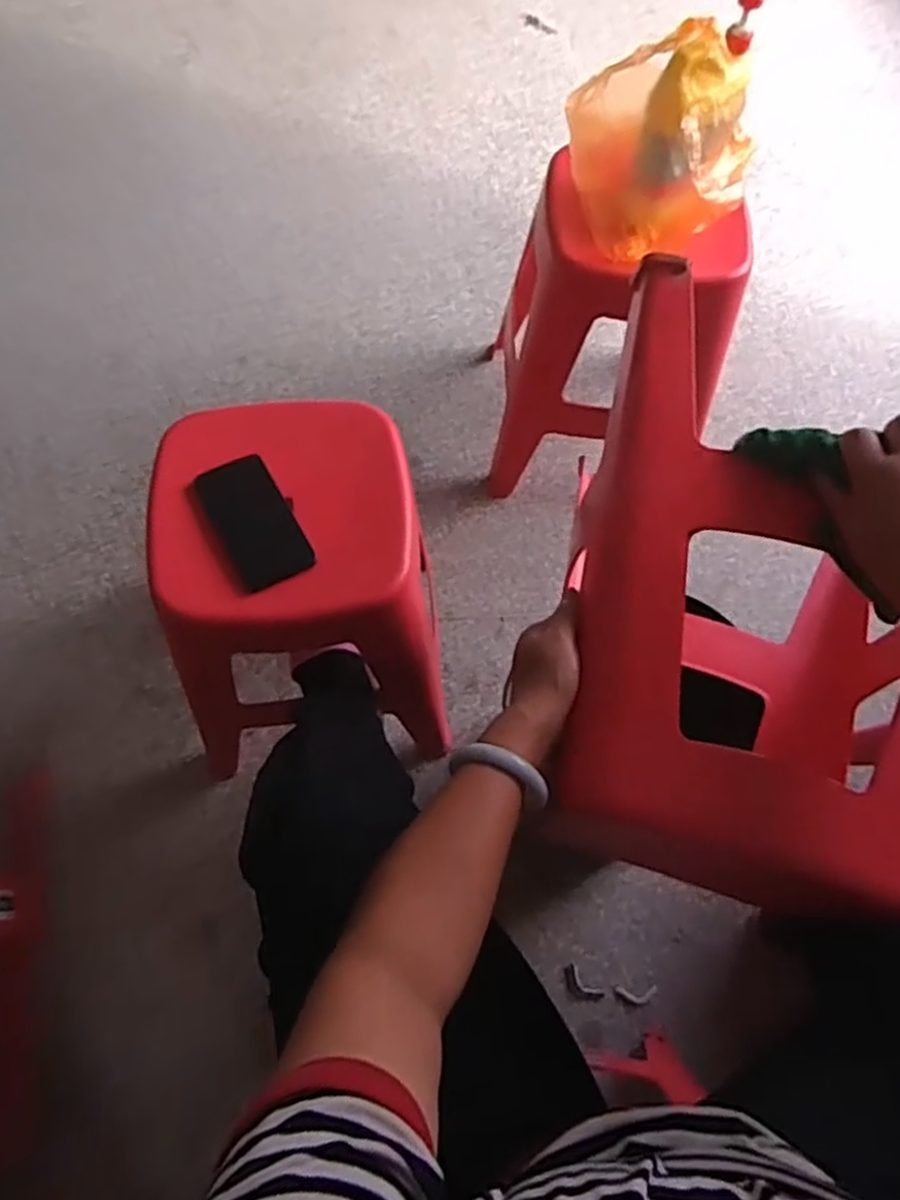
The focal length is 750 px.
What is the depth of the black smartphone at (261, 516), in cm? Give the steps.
Edge pixels: (223, 465), (282, 584)
Physical size across the line of sight ≈ 14.7 cm
Size in the image = √((282 − 223)² + (584 − 465)²) = 133 px
Depth = focal length × physical size / size in the image = 750 × 14.7 / 133 = 82.9 cm
